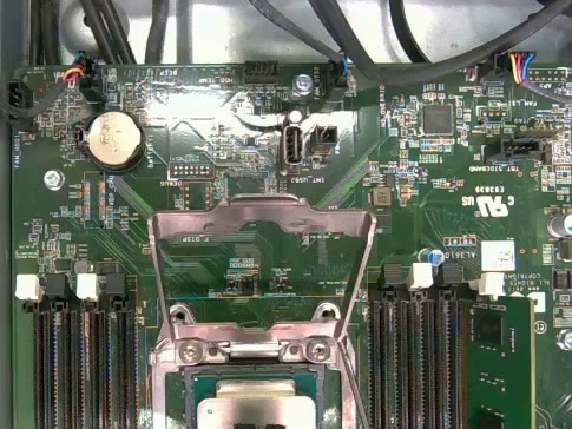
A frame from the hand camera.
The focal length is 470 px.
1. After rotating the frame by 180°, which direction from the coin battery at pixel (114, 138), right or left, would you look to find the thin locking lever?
left
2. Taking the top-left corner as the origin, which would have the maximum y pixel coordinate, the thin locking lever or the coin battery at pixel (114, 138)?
the thin locking lever
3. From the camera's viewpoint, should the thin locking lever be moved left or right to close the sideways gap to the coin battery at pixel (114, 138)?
left
